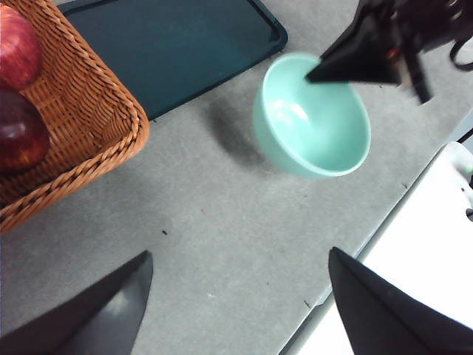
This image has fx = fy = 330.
Q1. To hold on to the wicker basket located at (97, 123) for as long as possible while panning, which way should the camera go, left or right?
A1. Left

Q2. With pixel x increasing to the right, is the red apple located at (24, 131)'s x-coordinate minus the image centre's x negative or positive?
A2. Negative

Q3. If the camera image were mistakenly flipped horizontally, would the red apple appear to the right or left of the gripper?
A3. Right

